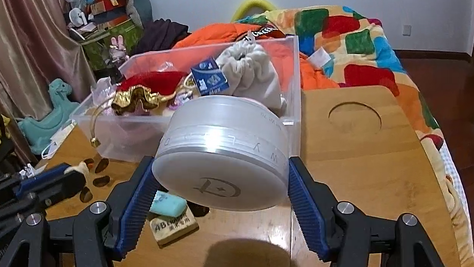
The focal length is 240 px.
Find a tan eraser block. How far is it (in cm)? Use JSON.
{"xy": [173, 227], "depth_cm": 17.5}
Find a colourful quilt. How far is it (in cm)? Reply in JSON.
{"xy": [345, 39], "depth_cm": 67.1}
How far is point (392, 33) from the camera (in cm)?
149.7
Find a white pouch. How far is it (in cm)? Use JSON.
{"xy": [250, 70], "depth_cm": 23.5}
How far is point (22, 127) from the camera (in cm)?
125.4
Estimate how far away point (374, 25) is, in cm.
62.5
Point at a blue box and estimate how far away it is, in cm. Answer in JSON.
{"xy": [210, 77], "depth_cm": 21.5}
